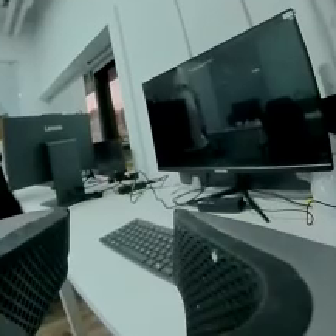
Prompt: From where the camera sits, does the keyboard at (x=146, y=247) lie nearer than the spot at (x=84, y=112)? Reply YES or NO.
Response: YES

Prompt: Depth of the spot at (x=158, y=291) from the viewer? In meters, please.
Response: 0.41m

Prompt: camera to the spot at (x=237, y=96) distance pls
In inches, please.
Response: 24in

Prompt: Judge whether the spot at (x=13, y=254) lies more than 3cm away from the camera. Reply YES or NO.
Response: YES

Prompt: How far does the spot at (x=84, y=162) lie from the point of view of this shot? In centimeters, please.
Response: 126cm

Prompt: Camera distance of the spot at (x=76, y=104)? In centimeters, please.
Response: 235cm

